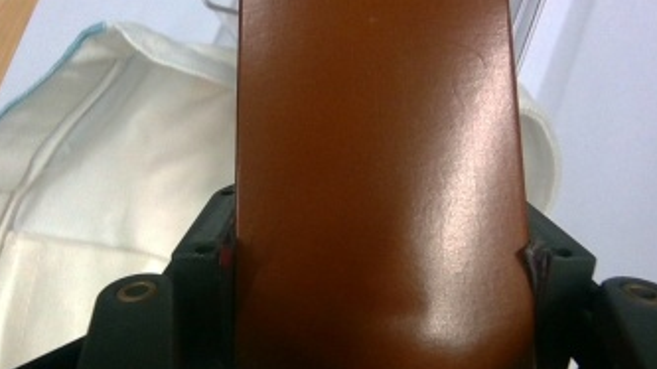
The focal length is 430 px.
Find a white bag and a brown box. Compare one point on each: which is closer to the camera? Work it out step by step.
White bag: pixel (73, 202), depth ≈ 23.8 cm
Brown box: pixel (379, 180), depth ≈ 8.3 cm
Depths: 8.3 < 23.8
Closer: brown box
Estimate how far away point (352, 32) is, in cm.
8.8
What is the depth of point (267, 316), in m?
0.080
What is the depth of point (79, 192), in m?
0.239
